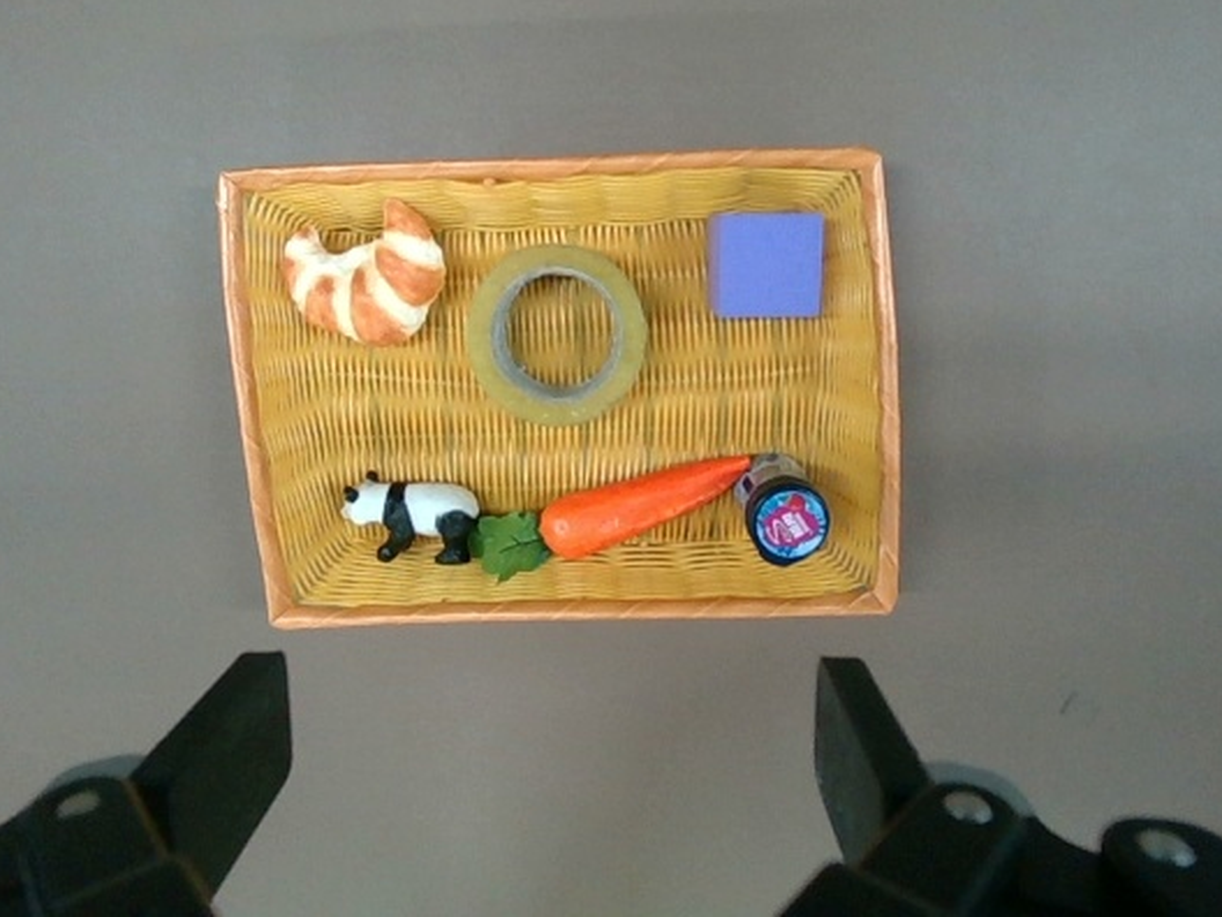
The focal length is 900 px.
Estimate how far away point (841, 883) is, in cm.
8.5
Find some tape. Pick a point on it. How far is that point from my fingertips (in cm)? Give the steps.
Where the fingertips would meet: pixel (552, 710), depth ≈ 16.4 cm
Tape: pixel (551, 406), depth ≈ 55.4 cm
Forward = object depth − fingertip depth = 55.4 − 16.4 = 39.0 cm
Right of the fingertips ≈ -2.5 cm
Down from the fingertips ≈ -4.1 cm
Straight-line distance = √(forward² + right² + down²) = √(39.0² + (-2.5)² + (-4.1)²) = 39.3 cm
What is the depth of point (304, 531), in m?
0.58
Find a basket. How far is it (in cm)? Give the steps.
Position in the image: (336, 408)
Opposite edges: (238, 402), (895, 379)
Span in the image = √((895 − 238)² + (402 − 379)²) = 657 px
Real span ≈ 39.6 cm
Depth = focal length × real span / span in the image = 900 × 39.6 / 657 = 54.2 cm
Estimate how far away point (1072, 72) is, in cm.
57.6
